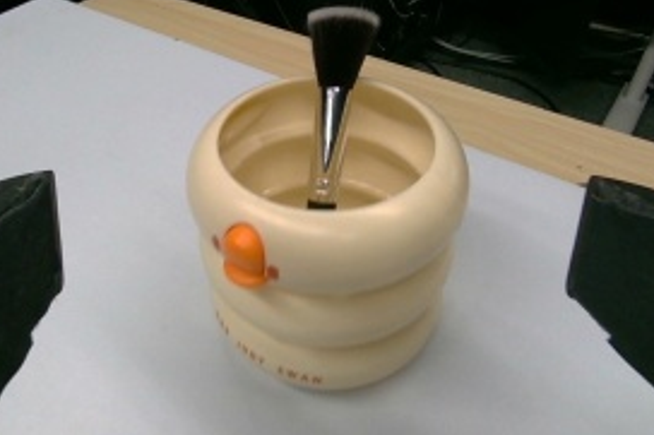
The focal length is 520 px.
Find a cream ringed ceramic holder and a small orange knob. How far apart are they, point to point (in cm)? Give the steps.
Cream ringed ceramic holder: pixel (328, 277), depth ≈ 16.2 cm
Small orange knob: pixel (241, 248), depth ≈ 16.2 cm
Difference across the image ≈ 2.8 cm
Depth difference = 16.2 − 16.2 = 0.0 cm
Total distance = √(difference across the image² + depth difference²) = √(2.8² + 0.0²) = 2.8 cm
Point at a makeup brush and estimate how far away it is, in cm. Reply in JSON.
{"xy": [342, 25], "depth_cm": 19.8}
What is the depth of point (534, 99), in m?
1.47
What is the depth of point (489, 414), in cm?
20.0
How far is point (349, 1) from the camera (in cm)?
140.3
